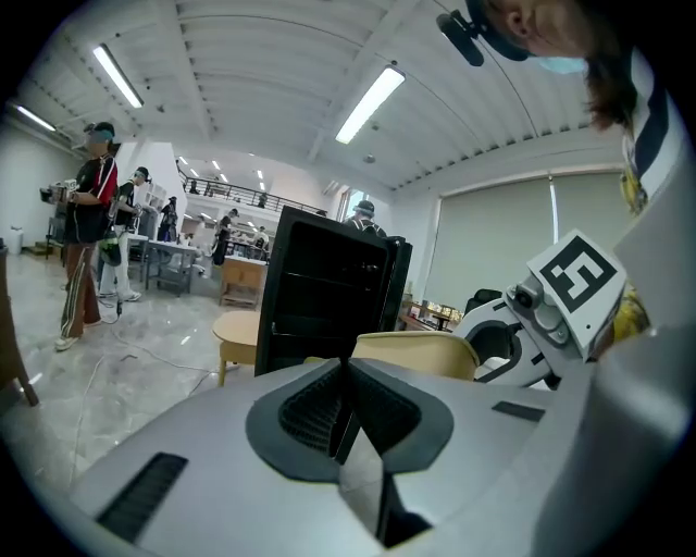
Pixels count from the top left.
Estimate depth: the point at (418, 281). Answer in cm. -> 244.0 centimetres.
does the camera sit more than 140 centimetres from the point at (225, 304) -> yes
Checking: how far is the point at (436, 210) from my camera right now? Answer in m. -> It's roughly 2.281 metres from the lens.
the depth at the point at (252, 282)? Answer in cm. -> Approximately 224.5 centimetres.
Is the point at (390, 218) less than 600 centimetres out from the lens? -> yes
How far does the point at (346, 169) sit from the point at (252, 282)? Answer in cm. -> Around 251.0 centimetres.
